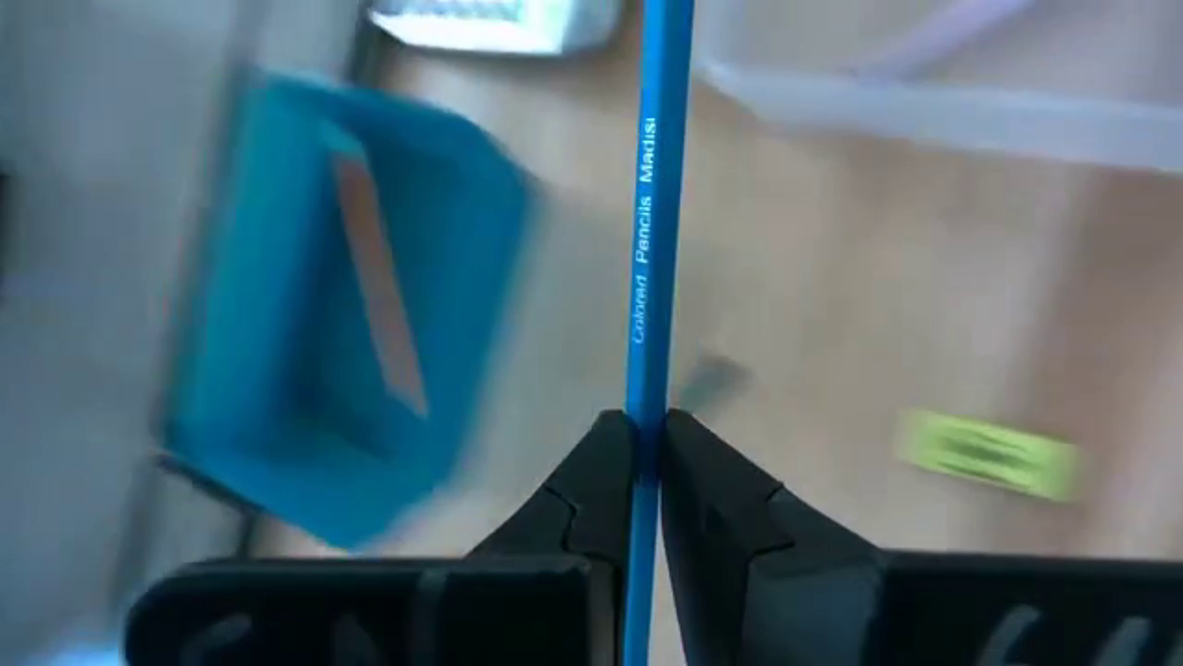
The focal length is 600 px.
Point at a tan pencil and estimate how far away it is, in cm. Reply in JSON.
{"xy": [376, 304], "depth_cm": 32.0}
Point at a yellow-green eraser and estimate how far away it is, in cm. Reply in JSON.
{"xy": [987, 456], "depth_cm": 21.8}
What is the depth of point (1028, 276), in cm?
21.2
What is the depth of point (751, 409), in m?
0.25
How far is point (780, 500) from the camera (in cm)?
7.0
